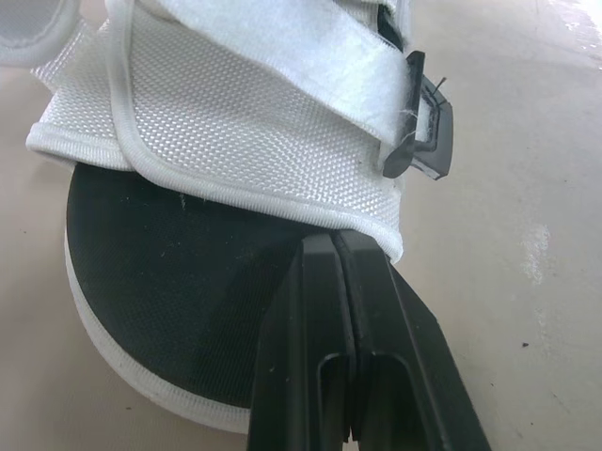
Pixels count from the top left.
[request] Estimate the depth separation of the spot at x=481, y=82 relative to the spot at x=166, y=181. (in centimetres) A rough figure will do.
[reply] Around 13 cm deeper.
[request] What's the depth of the spot at x=26, y=270 in this frame? (in centimetres) A rough figure will do.
[reply] Approximately 12 cm.
[request] Less than 6 cm between the lens and the spot at x=175, y=182? Reply YES or NO.
[reply] NO.
[request] How far does the camera sit from the spot at x=67, y=85? (in centimetres) A rough figure will do.
[reply] The spot at x=67, y=85 sits about 10 cm away.
[request] What is the true 3D distance from the spot at x=514, y=392 to the spot at x=26, y=270? (in centimetres) A rough figure will do.
[reply] About 16 cm, straight-line.
[request] depth from camera for the spot at x=514, y=392
(in centimetres) A rough figure will do.
[reply] It's 11 cm away.
[request] What's the range from the camera to the spot at x=316, y=34? (in centimetres) A rough figure will do.
[reply] Depth: 9 cm.
